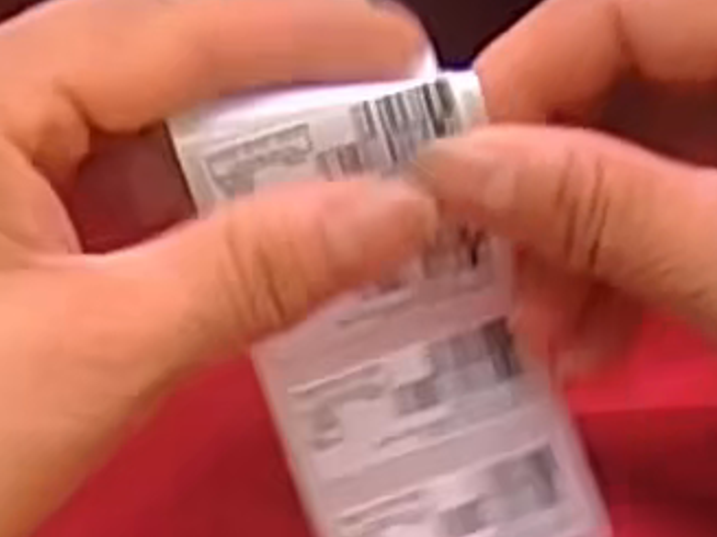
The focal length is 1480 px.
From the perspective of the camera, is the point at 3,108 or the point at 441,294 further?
the point at 441,294

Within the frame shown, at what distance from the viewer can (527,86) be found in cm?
25.1

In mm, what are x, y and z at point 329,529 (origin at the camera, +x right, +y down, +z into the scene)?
(-5, 50, 281)

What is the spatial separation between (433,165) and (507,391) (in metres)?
0.05

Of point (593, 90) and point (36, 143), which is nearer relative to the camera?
point (36, 143)

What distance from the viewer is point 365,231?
0.769 feet

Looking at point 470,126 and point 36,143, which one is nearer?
point 36,143

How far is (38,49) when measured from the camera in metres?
0.23

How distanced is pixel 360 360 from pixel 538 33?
67mm

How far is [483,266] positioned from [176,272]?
6.6 cm

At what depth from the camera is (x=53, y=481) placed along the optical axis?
219 mm

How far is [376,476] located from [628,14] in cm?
9.8

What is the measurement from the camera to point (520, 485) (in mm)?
279

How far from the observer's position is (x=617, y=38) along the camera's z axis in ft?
0.80

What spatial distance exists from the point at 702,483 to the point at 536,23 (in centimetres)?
11.2

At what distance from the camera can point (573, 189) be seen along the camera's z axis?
24.2cm

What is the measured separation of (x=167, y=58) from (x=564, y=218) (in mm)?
69

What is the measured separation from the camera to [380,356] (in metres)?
0.27

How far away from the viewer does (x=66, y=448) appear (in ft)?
0.72

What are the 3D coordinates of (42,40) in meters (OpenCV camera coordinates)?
(-0.049, -0.035, 0.229)

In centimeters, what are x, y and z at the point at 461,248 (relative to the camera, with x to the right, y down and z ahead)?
(1.8, -0.3, 26.4)
